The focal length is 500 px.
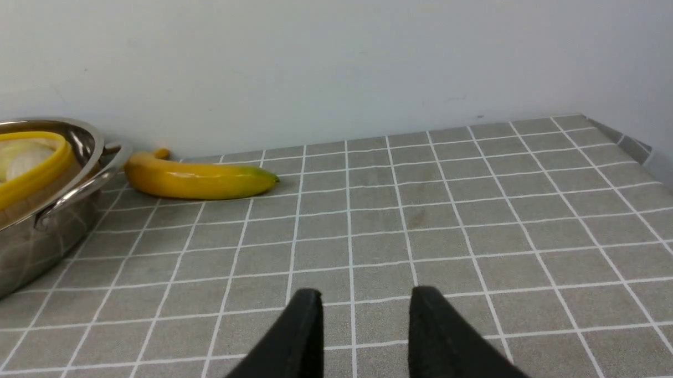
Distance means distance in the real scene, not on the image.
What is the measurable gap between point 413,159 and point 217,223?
215mm

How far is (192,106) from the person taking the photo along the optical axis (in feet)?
1.915

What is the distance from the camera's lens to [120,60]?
0.553 m

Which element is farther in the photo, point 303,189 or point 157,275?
point 303,189

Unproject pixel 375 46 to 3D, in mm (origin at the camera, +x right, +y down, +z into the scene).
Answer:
(42, -154, 545)

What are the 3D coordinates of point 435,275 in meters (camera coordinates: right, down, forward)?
(0.074, 0.065, 0.373)

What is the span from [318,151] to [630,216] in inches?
12.77

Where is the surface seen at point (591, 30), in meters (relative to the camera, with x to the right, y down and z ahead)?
(0.273, -0.169, 0.536)

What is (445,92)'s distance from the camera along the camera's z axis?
575 millimetres

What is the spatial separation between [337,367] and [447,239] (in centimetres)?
15.0

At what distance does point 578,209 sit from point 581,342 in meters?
0.152

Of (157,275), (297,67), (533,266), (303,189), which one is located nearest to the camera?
(533,266)

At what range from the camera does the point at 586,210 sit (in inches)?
16.60

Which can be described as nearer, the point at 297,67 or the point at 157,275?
the point at 157,275

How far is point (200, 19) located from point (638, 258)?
0.457m

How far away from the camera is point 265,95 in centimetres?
57.6

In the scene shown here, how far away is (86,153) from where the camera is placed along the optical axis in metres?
0.502

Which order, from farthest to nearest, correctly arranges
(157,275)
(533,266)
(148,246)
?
1. (148,246)
2. (157,275)
3. (533,266)

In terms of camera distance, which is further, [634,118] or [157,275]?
[634,118]

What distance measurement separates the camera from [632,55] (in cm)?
55.1

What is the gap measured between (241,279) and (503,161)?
0.288 meters

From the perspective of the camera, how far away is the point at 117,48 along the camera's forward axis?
0.546 m

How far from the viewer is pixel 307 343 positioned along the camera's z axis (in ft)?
0.305
